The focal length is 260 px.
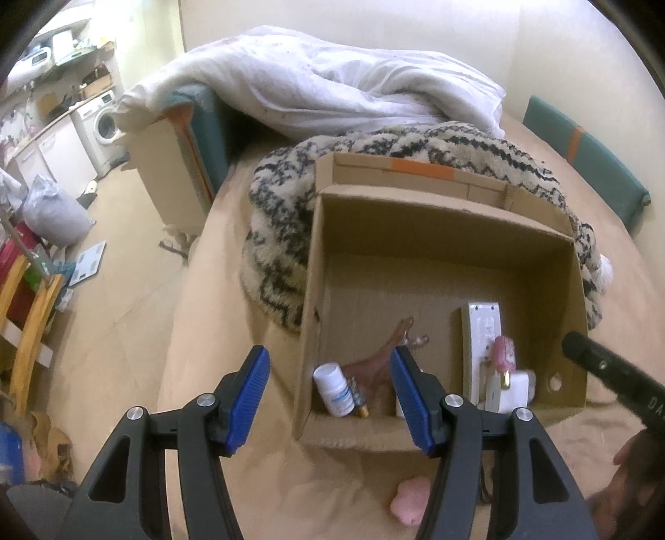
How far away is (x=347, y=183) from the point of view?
0.353m

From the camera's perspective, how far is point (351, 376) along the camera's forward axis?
24.2cm

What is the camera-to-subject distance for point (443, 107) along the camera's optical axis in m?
0.516

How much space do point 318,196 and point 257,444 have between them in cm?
23.5

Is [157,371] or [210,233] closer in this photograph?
[210,233]

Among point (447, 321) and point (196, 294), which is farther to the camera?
point (196, 294)

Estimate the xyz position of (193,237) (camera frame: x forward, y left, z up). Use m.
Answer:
(0.945, 0.562, 0.187)

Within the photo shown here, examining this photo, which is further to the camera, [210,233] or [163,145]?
[163,145]

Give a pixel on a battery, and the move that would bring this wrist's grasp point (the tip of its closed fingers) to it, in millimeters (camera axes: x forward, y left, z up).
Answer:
(358, 397), offset (98, -28, -76)

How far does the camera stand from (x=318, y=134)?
46.3 cm

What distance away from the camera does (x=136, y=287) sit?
87.7 centimetres

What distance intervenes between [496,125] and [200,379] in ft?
3.032

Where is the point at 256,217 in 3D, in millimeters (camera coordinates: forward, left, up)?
(293, 88, 78)

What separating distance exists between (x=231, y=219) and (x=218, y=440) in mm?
394

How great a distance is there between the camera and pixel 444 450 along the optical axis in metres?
0.057

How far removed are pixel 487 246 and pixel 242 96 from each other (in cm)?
45.8

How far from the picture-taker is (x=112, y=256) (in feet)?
3.216

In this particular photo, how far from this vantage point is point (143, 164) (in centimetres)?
61.1
